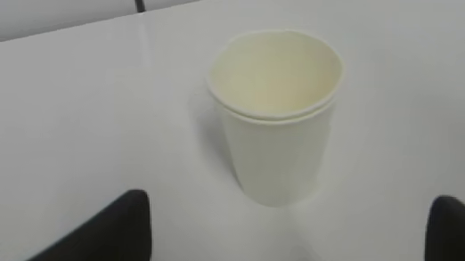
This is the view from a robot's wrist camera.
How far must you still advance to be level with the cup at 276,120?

8.7 centimetres

